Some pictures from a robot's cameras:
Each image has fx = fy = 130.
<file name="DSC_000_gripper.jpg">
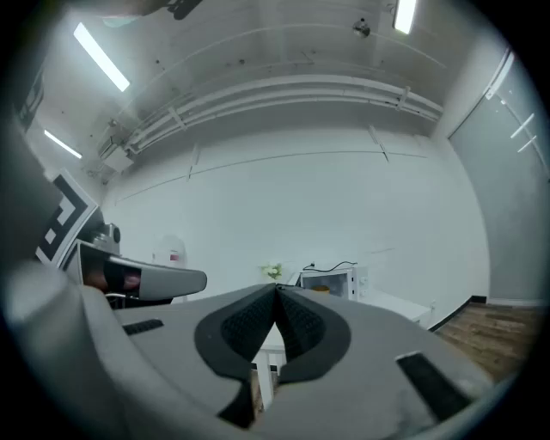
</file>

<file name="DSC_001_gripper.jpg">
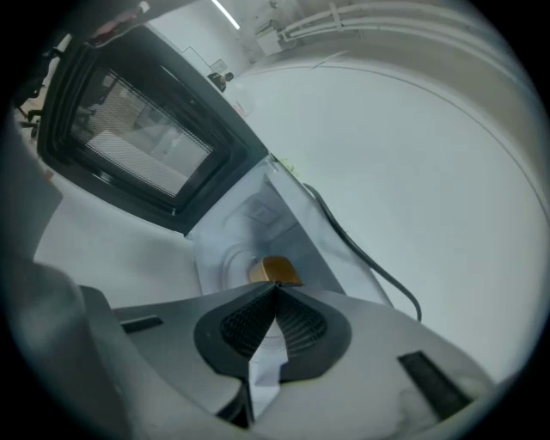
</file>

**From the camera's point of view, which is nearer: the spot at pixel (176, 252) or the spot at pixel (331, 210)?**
spot at pixel (176, 252)

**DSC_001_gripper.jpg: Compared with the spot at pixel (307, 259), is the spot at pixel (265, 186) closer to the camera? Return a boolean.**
True

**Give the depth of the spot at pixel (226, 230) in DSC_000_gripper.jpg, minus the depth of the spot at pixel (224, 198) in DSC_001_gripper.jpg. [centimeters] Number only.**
103.8

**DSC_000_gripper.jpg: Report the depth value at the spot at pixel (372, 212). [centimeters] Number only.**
109.7

